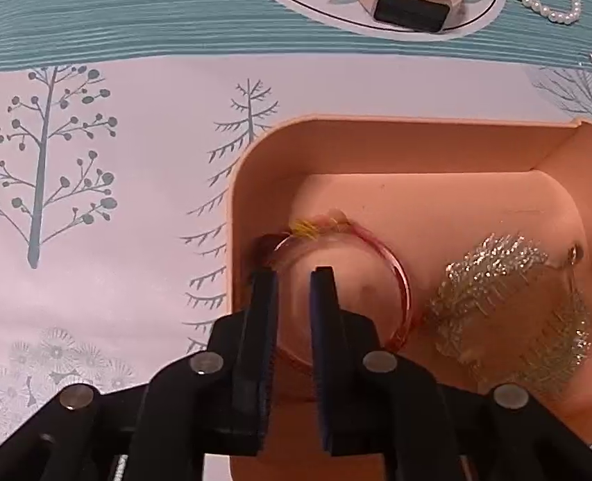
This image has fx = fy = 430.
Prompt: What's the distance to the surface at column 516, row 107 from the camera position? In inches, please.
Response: 8.2 inches

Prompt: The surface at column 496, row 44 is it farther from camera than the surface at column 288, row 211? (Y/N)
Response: Y

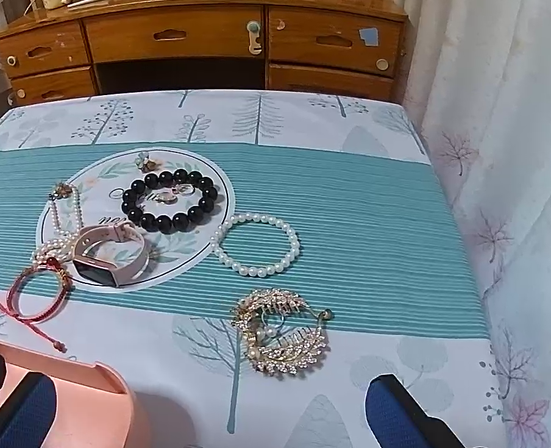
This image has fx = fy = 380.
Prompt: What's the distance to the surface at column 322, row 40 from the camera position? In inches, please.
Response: 34.5 inches

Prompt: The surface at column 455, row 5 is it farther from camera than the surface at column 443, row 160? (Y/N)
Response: N

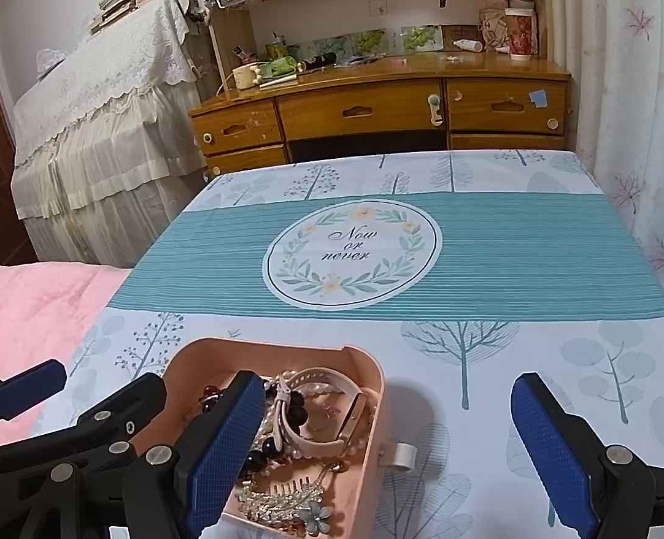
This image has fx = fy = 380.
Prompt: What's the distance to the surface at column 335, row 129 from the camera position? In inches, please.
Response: 42.6 inches

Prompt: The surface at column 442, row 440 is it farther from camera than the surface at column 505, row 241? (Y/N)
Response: N

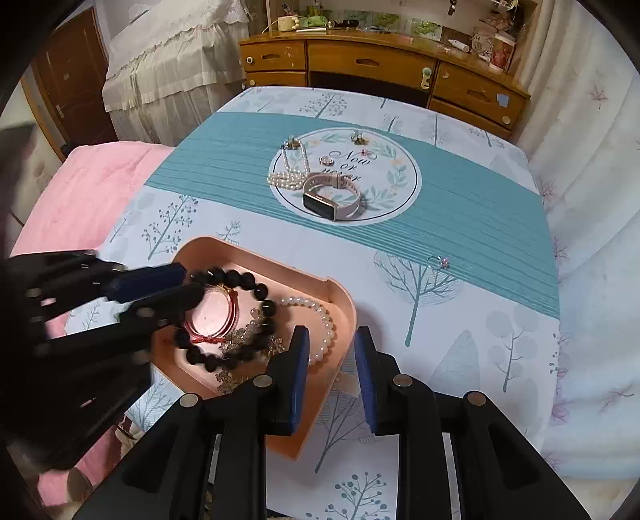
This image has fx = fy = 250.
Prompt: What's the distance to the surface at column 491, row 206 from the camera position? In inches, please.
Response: 11.2 inches

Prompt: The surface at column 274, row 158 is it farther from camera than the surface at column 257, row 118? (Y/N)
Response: N

